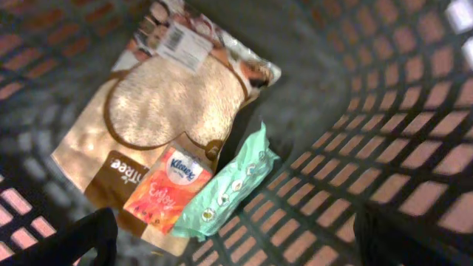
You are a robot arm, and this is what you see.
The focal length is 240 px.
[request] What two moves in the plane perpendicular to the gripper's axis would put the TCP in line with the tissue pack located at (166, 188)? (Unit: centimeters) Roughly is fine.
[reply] 6 centimeters to the left, 7 centimeters down.
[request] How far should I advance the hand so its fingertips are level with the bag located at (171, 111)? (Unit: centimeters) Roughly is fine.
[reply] Approx. 16 centimeters.
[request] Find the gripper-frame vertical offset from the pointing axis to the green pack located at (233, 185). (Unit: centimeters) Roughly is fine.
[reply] 7 centimeters down.
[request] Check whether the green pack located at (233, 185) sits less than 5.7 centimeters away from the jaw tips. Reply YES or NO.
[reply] NO.
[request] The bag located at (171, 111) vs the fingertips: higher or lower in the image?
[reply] Higher.
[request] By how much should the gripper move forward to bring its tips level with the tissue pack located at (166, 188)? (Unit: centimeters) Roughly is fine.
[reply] Approx. 10 centimeters.
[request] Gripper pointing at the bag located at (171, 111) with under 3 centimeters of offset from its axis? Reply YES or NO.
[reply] NO.
